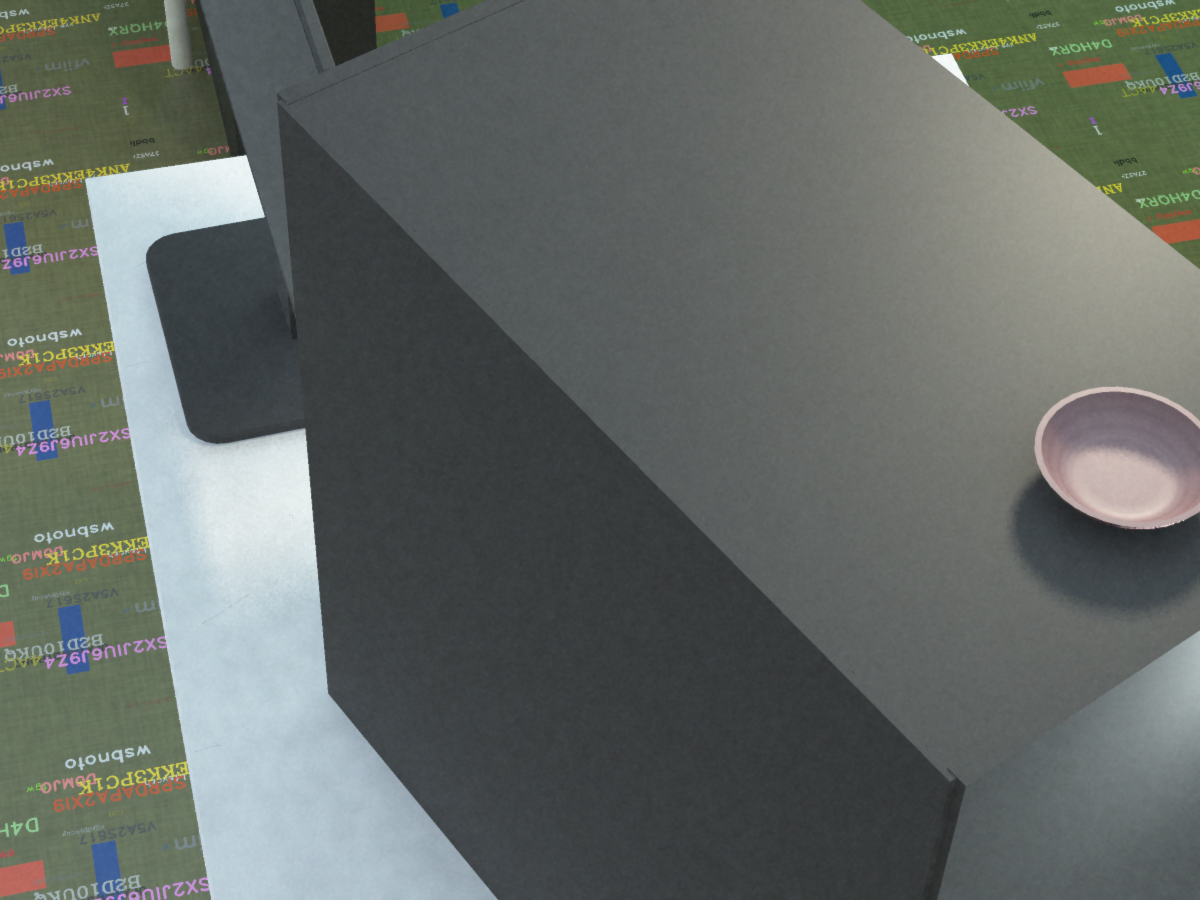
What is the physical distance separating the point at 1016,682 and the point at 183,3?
2435 millimetres

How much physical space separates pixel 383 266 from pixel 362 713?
451mm

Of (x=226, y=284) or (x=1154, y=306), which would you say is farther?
(x=226, y=284)

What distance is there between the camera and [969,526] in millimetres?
1103

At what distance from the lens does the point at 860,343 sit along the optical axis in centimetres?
117.6

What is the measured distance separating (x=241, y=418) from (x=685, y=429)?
2.423 feet

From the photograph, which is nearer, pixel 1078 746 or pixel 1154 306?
pixel 1078 746

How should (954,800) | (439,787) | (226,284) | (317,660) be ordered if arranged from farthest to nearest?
(226,284), (317,660), (439,787), (954,800)

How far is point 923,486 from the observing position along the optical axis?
3.668ft

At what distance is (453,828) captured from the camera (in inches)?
61.93

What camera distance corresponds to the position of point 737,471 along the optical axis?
1120 millimetres

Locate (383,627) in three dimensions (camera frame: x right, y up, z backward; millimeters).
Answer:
(-131, -108, -1510)

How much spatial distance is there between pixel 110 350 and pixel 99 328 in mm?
41

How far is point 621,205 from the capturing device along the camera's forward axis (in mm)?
1233

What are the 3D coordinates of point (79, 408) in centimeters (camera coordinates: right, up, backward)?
(-61.4, 4.9, -293.6)

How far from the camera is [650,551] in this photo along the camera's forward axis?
3.772ft

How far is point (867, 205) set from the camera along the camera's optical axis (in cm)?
123.9

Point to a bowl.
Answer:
[1122, 457]
